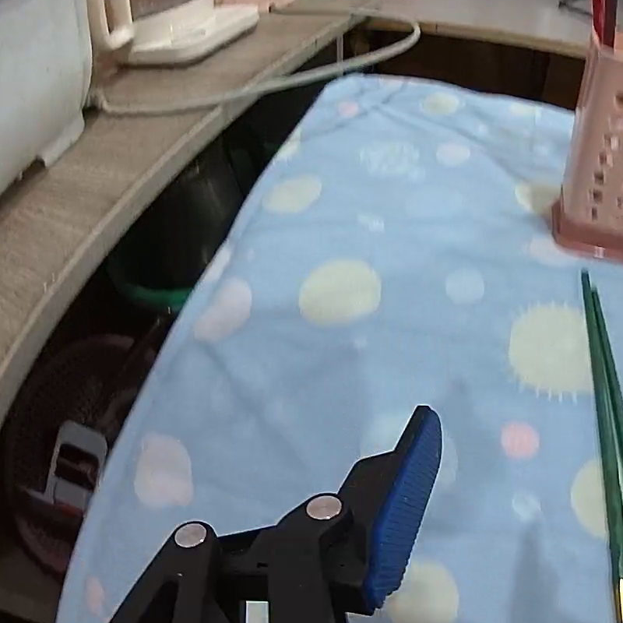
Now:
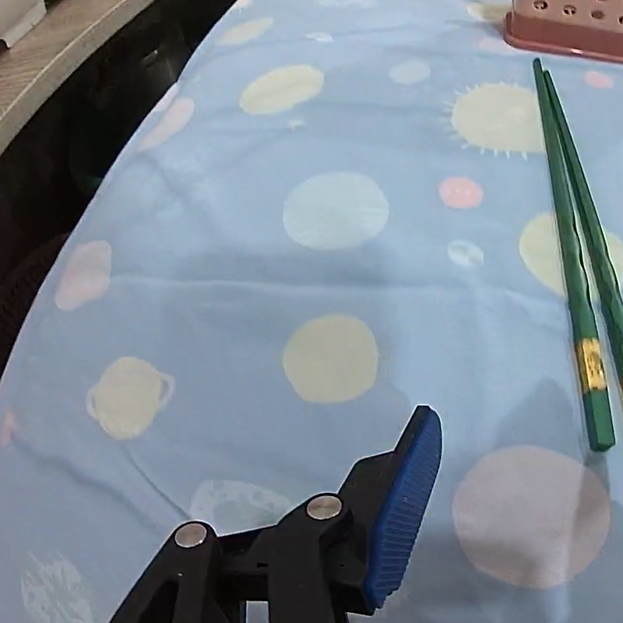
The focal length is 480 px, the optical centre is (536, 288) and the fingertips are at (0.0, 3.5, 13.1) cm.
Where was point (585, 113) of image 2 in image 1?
out of view
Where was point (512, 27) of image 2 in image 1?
[561, 225]
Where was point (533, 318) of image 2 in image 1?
[580, 561]
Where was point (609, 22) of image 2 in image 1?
out of view
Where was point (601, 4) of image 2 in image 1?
out of view
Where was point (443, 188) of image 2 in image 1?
[504, 436]
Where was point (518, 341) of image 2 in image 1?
[568, 583]
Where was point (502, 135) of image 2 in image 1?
[555, 372]
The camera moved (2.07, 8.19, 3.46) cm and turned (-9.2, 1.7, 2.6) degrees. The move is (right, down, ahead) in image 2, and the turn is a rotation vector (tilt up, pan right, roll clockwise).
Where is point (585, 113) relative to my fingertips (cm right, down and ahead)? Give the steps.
Same point in image 1: out of view, so can't triangulate
Depth: about 25.9 cm
Right of the camera: about 2.8 cm
Down from the camera: about -9.9 cm
From the fingertips = (right, down, depth) - fingertips = (2.8, -9.9, 25.9) - (0.0, 3.5, 13.1) = (2.8, -13.4, 12.8) cm
Would closing now pinch that exact spot? no
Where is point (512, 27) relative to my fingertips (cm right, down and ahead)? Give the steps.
Same point in image 1: (561, 225)
Lens distortion: too large to triangulate
Depth: about 29.3 cm
Right of the camera: about -1.6 cm
Down from the camera: about -17.7 cm
From the fingertips = (right, down, depth) - fingertips = (-1.6, -17.7, 29.3) - (0.0, 3.5, 13.1) = (-1.6, -21.2, 16.2) cm
Would closing now pinch that exact spot? no
